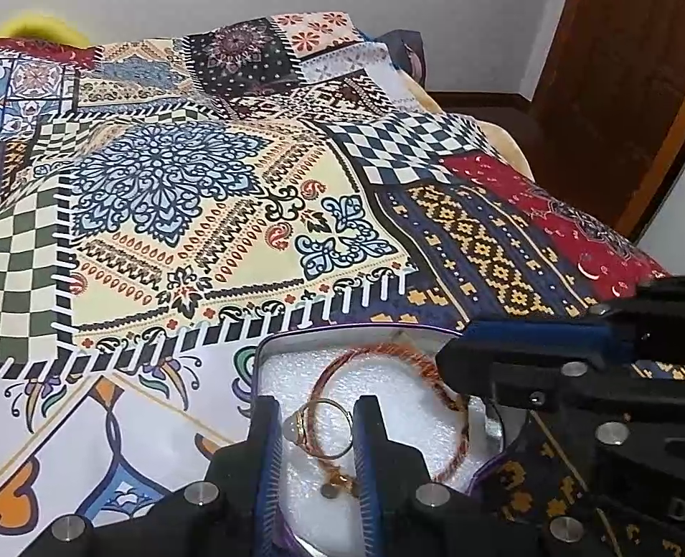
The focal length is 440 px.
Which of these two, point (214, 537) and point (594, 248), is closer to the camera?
point (214, 537)

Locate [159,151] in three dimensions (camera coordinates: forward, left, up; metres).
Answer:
(0.253, 0.114, 0.081)

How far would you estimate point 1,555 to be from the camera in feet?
0.286

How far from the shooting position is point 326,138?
292mm

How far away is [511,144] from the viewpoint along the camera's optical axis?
1.643 ft

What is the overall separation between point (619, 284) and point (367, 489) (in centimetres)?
22.9

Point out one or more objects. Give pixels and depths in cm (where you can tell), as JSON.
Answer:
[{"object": "wooden door", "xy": [648, 16], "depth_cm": 119.7}, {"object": "red-brown thread bracelet", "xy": [361, 357]}, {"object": "thin gold ring", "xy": [326, 407]}, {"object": "open metal tin", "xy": [279, 343], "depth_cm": 16.3}]

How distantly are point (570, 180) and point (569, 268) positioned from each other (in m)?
1.806

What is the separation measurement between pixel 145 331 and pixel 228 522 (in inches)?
5.13

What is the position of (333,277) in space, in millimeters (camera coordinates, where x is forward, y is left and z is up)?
(221, 5, 1)

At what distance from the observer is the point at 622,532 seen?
13.5cm

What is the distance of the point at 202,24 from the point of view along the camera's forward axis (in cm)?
113.1

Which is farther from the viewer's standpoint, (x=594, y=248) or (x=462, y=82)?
(x=462, y=82)

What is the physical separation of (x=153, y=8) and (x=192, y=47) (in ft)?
2.172

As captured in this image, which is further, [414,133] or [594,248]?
[414,133]

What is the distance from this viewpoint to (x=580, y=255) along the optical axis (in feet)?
0.823

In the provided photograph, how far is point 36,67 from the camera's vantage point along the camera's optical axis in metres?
0.372

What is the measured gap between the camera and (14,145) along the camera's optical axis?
0.320 m
